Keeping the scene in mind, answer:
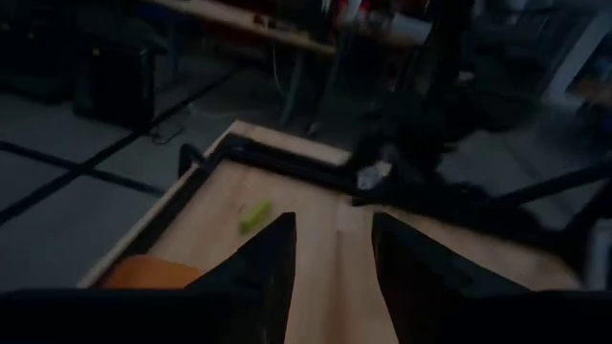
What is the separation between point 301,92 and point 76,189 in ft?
6.547

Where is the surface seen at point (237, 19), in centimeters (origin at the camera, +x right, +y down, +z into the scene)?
(-57.9, -127.3, 252.2)

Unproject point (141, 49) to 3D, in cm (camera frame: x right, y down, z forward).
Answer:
(-110.4, -83.0, 202.5)

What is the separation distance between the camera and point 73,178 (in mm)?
1685

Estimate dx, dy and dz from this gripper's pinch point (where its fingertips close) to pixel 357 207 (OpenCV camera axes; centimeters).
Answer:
(8.5, 4.5, 49.4)

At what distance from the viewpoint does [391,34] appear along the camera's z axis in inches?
91.22

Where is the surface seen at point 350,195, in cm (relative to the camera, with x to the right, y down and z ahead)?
(8.6, 4.2, 63.1)

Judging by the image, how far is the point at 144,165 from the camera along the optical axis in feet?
6.332

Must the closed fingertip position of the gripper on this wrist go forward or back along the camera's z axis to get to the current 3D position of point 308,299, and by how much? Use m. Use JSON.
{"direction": "forward", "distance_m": 0.296}

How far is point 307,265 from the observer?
17.84 inches

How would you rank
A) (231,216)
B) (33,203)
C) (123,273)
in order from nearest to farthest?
(123,273) → (231,216) → (33,203)

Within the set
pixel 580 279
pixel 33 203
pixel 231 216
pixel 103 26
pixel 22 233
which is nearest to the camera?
pixel 231 216

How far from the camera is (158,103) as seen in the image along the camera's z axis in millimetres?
2645

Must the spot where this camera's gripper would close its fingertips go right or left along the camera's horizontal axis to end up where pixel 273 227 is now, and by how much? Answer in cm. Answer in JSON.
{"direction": "left", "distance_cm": 2.1}

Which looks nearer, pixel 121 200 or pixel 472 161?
pixel 121 200

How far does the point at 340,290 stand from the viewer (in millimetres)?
430

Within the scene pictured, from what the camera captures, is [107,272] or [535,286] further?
[535,286]

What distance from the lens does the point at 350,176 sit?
0.668 m

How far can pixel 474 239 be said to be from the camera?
0.611 metres

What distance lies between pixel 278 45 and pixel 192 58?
1.492 metres

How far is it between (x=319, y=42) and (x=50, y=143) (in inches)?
79.23

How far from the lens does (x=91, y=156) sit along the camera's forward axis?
1.871 m

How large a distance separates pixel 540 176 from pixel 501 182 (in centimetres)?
71.7

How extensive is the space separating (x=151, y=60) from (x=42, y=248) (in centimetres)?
135.7

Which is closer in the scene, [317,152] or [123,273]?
[123,273]

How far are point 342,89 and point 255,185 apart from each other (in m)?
2.396

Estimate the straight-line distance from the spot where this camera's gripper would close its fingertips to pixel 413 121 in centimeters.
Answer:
27.4
